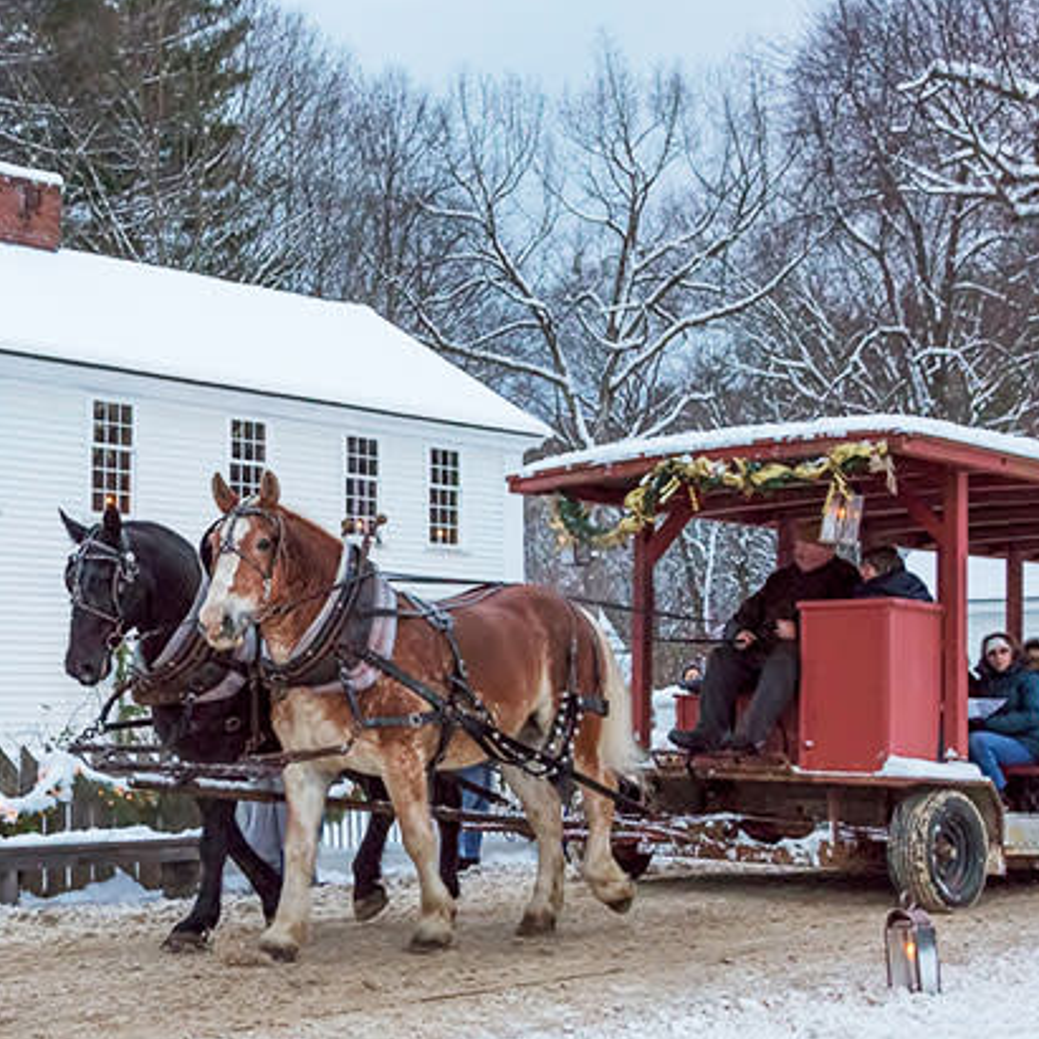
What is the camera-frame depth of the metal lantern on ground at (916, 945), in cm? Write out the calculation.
Edges: (909, 907), (914, 994)
Physical size parallel to the image plane ≈ 36.1 cm
Size in pixels = √((914 - 909)² + (994 - 907)²) = 87 px
Focal length ≈ 1970 px
Depth = focal length · physical size / size in pixels = 1970 · 36.1 / 87 = 817.4 cm
